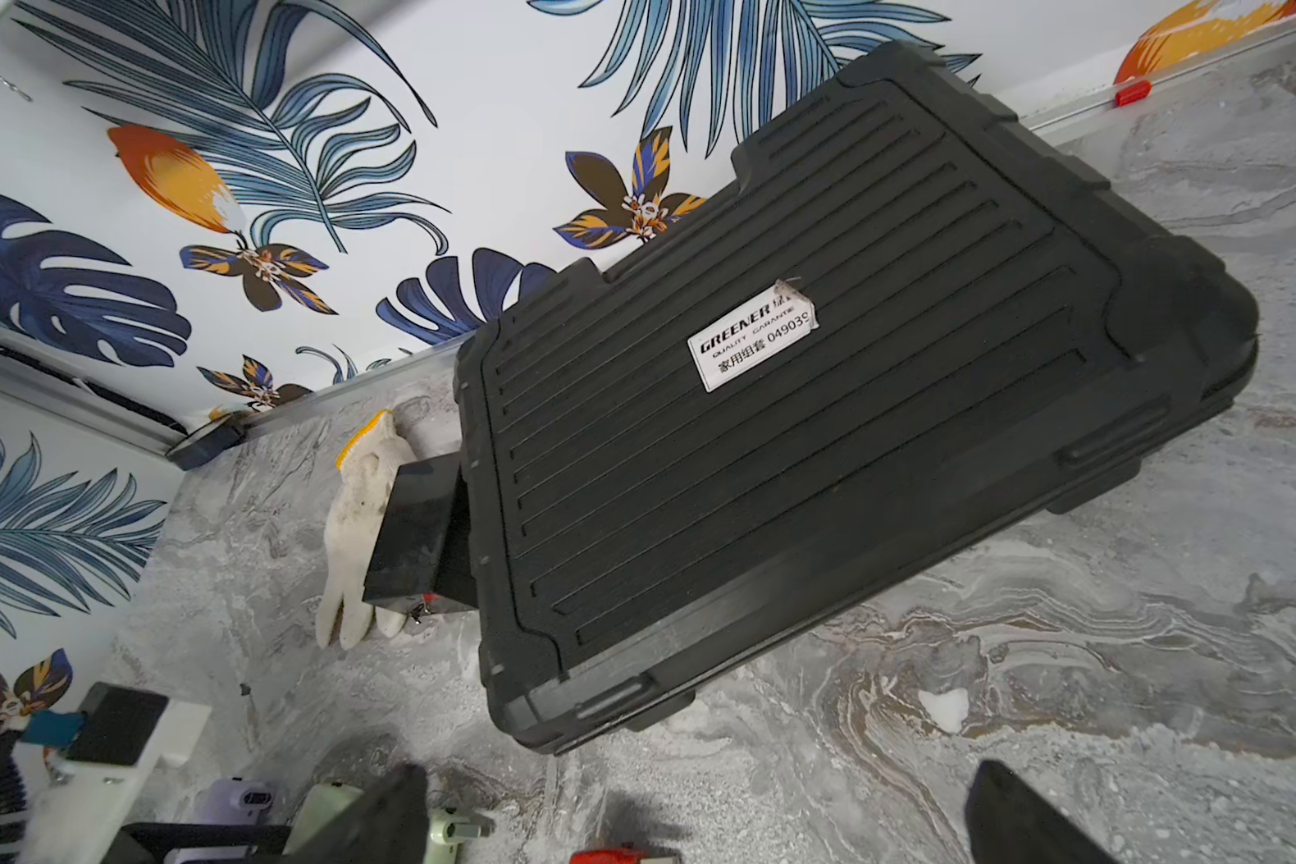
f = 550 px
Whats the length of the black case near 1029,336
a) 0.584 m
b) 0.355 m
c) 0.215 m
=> b)
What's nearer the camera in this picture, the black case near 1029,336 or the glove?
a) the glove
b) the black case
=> b)
